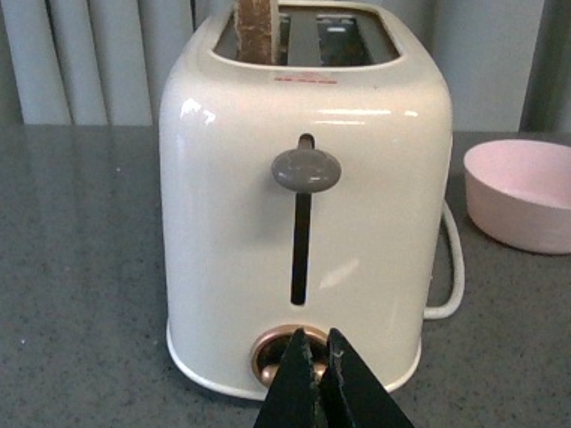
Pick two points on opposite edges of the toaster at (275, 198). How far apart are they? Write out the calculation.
Actual span ~ 11.8 cm
Edge pixels: (163, 203), (443, 193)
Span in pixels = sqrt((443 - 163)**2 + (203 - 193)**2) = 280 px
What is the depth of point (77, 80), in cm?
62.3
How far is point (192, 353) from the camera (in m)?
0.284
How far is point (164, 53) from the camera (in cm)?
60.6
